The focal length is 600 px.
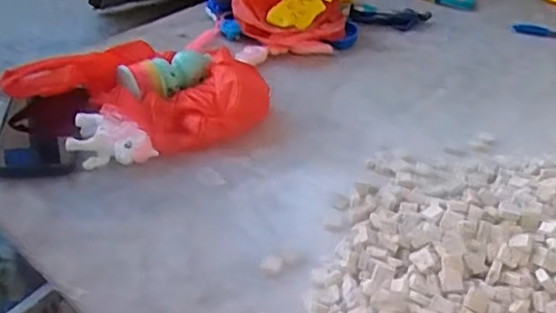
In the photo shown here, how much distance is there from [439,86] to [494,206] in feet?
0.920

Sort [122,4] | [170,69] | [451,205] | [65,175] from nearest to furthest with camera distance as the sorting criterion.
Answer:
1. [451,205]
2. [65,175]
3. [170,69]
4. [122,4]

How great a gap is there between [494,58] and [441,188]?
1.205 feet

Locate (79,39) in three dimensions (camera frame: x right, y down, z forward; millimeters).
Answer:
(-538, -318, 1608)

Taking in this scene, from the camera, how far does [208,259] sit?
506 mm

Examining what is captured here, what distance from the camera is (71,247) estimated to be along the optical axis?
1.643 feet

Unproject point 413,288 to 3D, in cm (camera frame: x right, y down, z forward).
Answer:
(10.1, 9.8, 44.7)

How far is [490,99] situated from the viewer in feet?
2.391

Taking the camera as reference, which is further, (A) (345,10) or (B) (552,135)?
(A) (345,10)

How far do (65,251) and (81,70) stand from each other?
22.3 cm

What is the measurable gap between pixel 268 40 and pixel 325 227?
32.9 centimetres

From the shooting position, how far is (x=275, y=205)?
0.562 m

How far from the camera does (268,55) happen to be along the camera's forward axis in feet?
2.532

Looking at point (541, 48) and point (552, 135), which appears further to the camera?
point (541, 48)

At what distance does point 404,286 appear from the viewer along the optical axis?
449 millimetres

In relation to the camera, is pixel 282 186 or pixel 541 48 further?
pixel 541 48

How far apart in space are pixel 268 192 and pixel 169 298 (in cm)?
15.0

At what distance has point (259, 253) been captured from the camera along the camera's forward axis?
51.6 cm

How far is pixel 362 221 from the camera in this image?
1.765 feet

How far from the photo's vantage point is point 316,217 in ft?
1.803

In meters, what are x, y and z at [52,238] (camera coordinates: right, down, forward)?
(-0.193, 0.071, 0.506)

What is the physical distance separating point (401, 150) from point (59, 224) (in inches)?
13.90

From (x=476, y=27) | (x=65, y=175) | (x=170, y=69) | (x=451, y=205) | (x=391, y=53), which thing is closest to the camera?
(x=451, y=205)
